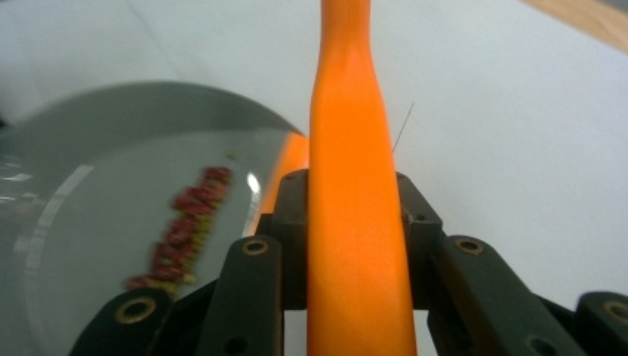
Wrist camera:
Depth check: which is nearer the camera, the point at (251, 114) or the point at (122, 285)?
the point at (122, 285)
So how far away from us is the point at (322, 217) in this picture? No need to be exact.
around 8 cm
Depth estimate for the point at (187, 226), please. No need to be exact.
around 18 cm
